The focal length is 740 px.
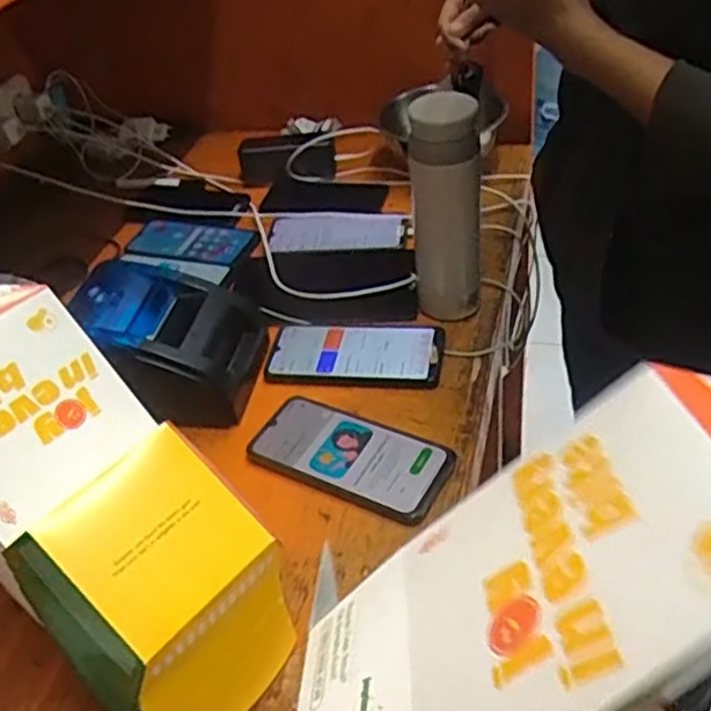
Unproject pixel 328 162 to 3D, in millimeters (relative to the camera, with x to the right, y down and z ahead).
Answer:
(-39, -277, 1067)

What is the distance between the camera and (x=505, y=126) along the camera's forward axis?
3.475 feet

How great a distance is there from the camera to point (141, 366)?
0.665 meters

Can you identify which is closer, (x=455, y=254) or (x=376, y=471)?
(x=376, y=471)

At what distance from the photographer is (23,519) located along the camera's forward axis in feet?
1.365

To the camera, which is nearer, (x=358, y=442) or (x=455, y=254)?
(x=358, y=442)

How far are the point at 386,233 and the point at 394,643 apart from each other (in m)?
0.724

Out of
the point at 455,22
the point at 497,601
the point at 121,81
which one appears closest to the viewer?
the point at 497,601

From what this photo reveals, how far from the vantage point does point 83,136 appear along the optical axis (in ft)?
3.936

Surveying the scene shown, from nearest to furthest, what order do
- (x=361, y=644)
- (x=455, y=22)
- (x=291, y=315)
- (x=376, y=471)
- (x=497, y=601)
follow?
(x=497, y=601) < (x=361, y=644) < (x=376, y=471) < (x=455, y=22) < (x=291, y=315)

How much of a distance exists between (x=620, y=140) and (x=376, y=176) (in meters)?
0.463

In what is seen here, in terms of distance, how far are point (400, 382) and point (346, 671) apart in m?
0.485

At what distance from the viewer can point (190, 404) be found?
684mm

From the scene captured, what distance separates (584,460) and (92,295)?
1.913 ft

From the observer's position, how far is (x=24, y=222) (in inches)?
39.54

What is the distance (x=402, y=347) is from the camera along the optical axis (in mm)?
741

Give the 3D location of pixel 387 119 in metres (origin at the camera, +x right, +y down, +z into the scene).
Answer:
(0.046, -0.344, 1.084)

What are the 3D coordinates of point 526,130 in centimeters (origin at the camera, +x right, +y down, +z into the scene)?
(24.1, -31.7, 104.7)

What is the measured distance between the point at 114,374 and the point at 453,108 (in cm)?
38.8

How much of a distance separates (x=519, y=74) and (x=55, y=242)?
64.2 cm

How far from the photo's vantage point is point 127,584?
37.4 cm

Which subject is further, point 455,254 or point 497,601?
point 455,254

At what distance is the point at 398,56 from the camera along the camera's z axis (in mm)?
1081
